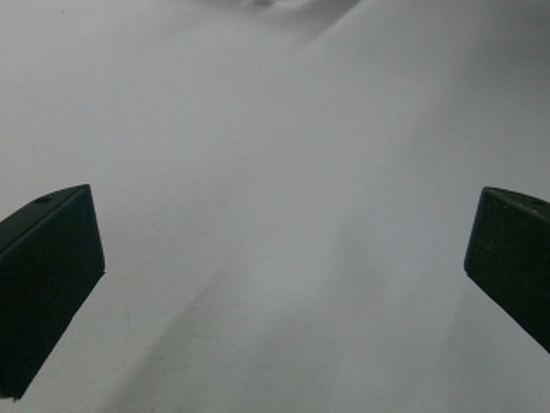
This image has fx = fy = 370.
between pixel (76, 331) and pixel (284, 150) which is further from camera Pixel (284, 150)
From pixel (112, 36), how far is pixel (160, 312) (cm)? 20.1 centimetres
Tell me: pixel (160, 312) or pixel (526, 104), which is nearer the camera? Pixel (160, 312)
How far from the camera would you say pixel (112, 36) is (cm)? 24.4 centimetres
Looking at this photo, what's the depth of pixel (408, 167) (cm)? 17.8 centimetres
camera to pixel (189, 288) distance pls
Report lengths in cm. 13.6 centimetres
